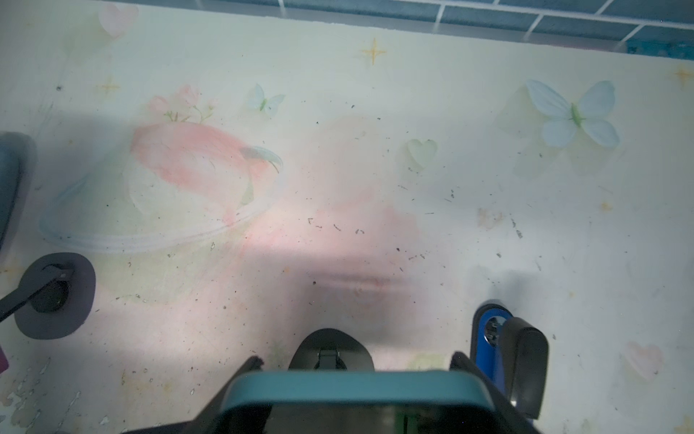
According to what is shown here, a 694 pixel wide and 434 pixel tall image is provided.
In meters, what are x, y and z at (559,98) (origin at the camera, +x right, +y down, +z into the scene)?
(0.250, -0.146, 0.296)

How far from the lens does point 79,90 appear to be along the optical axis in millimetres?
301

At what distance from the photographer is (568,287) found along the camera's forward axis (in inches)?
10.14

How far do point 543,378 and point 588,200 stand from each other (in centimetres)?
20.0

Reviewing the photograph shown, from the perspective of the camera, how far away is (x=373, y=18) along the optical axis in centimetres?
33.1

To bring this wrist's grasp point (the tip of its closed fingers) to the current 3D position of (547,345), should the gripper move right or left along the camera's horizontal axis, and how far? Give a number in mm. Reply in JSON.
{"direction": "right", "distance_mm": 154}

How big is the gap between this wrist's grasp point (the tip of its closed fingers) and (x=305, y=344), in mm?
169

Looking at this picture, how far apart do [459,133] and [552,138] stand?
0.108 meters

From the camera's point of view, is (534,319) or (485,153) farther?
(485,153)

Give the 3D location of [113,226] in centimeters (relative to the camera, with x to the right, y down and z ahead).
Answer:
(-26.6, 0.0, 27.1)

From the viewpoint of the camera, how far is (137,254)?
0.872ft

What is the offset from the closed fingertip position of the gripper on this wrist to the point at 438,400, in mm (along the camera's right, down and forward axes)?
(23, -10, -33)

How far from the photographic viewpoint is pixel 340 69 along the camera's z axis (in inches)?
12.00

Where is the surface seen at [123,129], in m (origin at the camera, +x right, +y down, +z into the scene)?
(-0.274, -0.109, 0.292)

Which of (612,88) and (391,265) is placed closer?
(391,265)

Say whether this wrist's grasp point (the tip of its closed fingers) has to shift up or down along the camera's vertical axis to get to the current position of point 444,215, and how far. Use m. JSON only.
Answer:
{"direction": "up", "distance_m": 0.062}

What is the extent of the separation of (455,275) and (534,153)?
16.5 cm

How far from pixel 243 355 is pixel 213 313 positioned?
0.170ft

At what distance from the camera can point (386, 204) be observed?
27.4 cm

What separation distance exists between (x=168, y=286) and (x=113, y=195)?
0.122 m

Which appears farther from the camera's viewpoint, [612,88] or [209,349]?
[612,88]

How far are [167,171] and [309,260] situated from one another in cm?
19.2

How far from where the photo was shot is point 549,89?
0.299m

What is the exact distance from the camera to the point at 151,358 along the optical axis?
24.7 centimetres

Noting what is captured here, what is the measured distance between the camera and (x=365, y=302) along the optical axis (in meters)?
0.256
